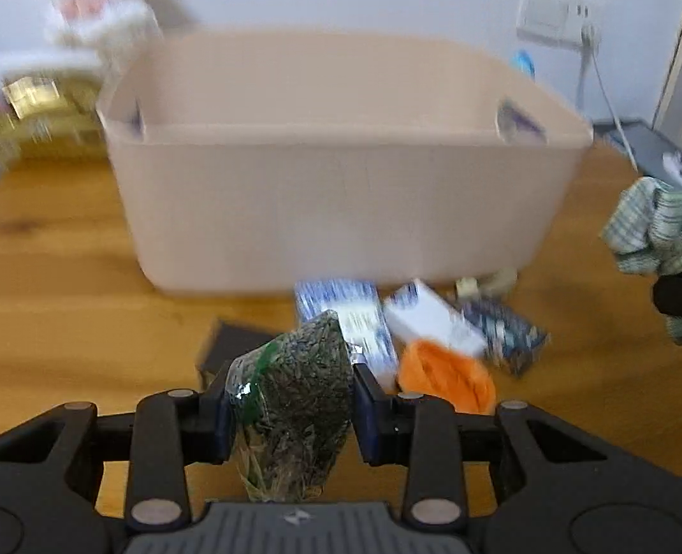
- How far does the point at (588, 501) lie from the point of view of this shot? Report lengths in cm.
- Estimated at 6.0 cm.
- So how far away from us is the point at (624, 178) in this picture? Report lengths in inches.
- Somewhere near 19.5 in.
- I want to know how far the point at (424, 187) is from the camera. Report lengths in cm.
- Approximately 24.5 cm.
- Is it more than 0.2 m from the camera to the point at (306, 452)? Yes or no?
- no
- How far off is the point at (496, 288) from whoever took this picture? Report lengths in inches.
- Maybe 12.1 in.
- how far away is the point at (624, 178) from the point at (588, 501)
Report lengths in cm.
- Approximately 55.2 cm.
